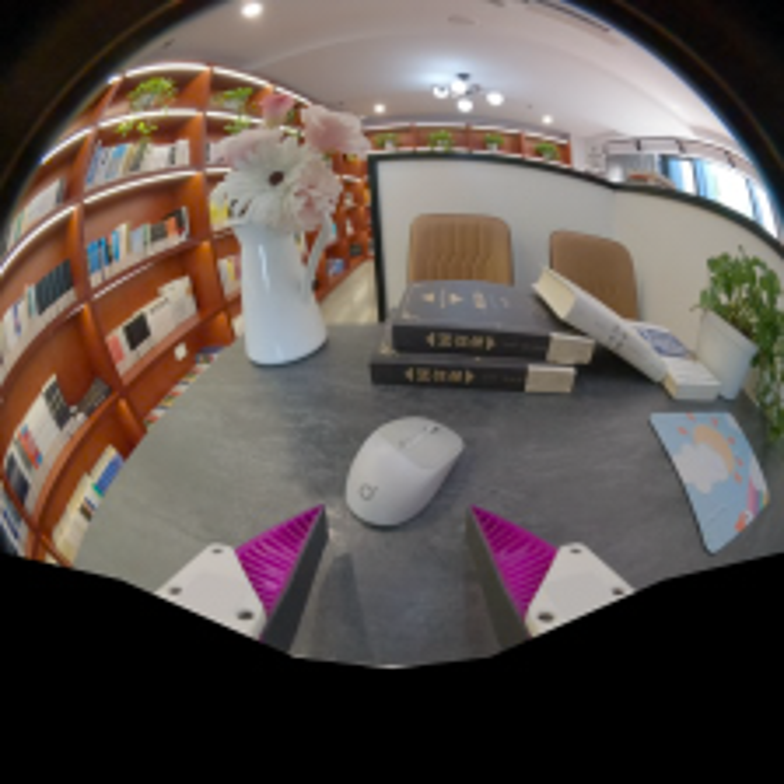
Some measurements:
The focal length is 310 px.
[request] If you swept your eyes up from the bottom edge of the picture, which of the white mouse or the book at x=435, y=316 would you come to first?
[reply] the white mouse
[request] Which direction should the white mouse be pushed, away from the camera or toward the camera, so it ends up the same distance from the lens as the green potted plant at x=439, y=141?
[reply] away from the camera
